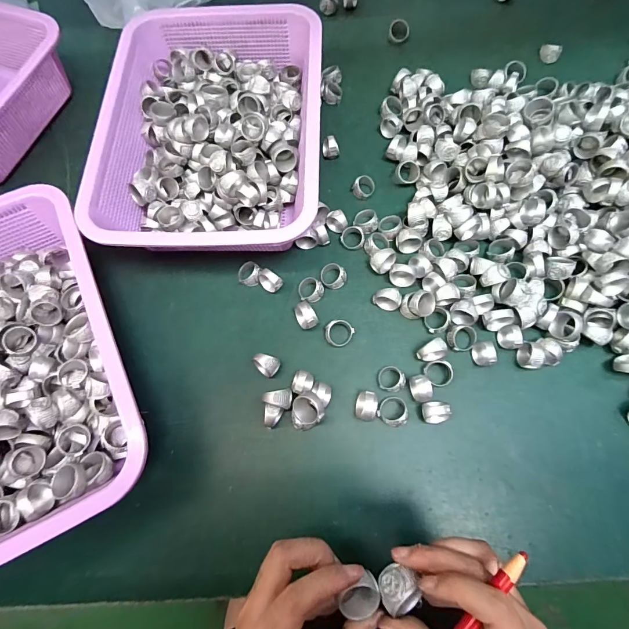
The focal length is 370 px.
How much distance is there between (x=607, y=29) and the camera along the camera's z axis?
48.7 centimetres

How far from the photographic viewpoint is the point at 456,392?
0.352 meters

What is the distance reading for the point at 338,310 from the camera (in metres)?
0.384

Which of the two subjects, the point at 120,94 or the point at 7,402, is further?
the point at 120,94

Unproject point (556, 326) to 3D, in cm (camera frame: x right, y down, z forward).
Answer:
(23.0, 1.2, 35.5)

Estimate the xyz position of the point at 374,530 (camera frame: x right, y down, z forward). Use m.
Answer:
(0.051, 0.184, 0.318)

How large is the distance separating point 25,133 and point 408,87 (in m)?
0.467

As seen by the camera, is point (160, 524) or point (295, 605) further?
point (160, 524)

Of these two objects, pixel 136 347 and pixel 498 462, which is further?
pixel 136 347

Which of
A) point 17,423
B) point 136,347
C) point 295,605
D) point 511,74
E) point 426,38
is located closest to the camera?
point 295,605

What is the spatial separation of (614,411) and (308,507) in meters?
0.290

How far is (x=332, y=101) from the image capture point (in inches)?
18.37

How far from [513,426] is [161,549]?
331mm

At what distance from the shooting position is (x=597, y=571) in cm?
30.1

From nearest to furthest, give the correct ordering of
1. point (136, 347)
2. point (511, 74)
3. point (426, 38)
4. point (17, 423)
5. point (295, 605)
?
1. point (295, 605)
2. point (17, 423)
3. point (136, 347)
4. point (511, 74)
5. point (426, 38)

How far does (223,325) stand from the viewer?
38.2 cm

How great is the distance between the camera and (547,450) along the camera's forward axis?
33.3cm

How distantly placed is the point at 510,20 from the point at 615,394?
495 millimetres

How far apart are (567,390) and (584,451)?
5.3 centimetres

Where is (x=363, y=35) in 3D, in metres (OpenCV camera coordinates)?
(0.065, -0.370, 0.496)

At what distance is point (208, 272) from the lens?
1.315 ft

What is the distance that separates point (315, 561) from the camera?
209 millimetres

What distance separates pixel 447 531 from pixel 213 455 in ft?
0.698
